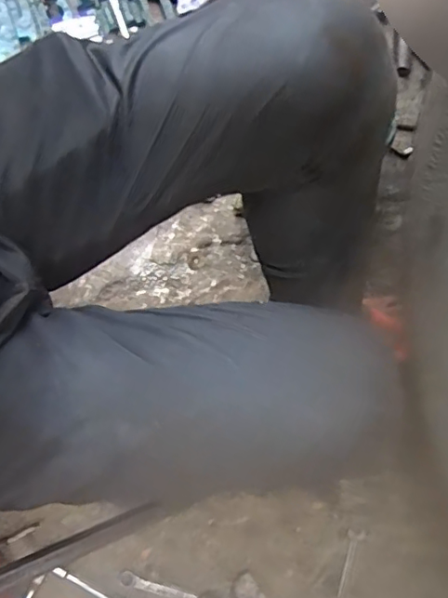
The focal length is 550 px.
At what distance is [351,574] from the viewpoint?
767 millimetres

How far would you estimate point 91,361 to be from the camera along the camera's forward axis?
15.86 inches

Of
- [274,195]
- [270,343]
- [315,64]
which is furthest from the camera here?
[274,195]

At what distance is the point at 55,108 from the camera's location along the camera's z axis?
39.5 cm

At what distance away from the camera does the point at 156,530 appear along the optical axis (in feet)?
2.50

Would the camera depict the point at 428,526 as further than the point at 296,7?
Yes

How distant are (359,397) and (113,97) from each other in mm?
276

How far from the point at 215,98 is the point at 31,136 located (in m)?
0.14

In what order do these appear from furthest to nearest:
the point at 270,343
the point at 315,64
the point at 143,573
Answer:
the point at 143,573 → the point at 270,343 → the point at 315,64

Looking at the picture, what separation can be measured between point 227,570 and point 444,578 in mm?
297

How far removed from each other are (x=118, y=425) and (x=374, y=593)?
0.57 metres

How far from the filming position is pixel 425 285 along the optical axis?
25.71 inches

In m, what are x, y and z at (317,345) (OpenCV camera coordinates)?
(0.066, 0.033, 0.400)

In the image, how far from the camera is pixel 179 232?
810 mm

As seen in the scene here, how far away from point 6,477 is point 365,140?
0.37 meters

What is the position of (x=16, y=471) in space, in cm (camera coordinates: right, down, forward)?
(-15.0, 12.4, 38.9)

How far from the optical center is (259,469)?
394 mm

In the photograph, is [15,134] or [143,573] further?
[143,573]

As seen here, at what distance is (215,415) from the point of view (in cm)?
38.2

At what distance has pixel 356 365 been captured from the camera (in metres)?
0.40

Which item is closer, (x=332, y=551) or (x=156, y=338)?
(x=156, y=338)

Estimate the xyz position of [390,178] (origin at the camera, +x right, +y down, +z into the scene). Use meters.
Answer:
(0.249, -0.182, 0.850)

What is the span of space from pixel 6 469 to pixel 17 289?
13.7 cm
